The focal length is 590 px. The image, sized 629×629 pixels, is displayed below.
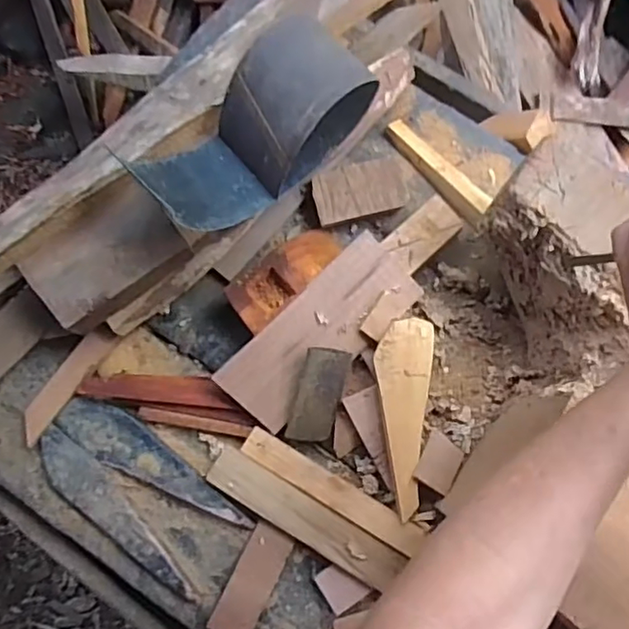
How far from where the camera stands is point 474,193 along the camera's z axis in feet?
2.176

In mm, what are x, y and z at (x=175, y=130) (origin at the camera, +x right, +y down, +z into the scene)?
(-133, -178, 585)

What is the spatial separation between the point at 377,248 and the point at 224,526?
1.055 ft

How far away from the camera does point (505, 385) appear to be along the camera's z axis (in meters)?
0.611

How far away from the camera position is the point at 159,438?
0.619 metres

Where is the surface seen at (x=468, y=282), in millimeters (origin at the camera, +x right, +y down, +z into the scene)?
(170, -35, 642)

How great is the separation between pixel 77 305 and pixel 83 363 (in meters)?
0.085

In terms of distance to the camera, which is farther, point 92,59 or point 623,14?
point 623,14

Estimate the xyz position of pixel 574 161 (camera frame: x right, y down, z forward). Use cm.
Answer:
(23.2, -13.6, 51.2)

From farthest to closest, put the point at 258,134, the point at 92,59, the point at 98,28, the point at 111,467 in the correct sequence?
the point at 98,28
the point at 92,59
the point at 111,467
the point at 258,134

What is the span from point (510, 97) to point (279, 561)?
0.908 m

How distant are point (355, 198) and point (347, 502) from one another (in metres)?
0.318

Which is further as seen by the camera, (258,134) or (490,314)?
(490,314)

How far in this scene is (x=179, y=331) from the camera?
645mm

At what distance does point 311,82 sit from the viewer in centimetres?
53.2

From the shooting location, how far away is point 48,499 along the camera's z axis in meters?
0.612

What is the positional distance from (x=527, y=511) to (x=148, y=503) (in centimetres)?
42.6

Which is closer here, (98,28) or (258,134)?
(258,134)

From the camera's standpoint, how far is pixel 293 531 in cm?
59.4

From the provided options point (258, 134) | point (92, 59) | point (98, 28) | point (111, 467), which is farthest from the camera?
point (98, 28)

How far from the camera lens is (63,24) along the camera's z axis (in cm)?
125.9

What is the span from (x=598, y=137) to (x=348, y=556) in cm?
102.4

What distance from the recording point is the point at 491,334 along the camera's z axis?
63.5 cm
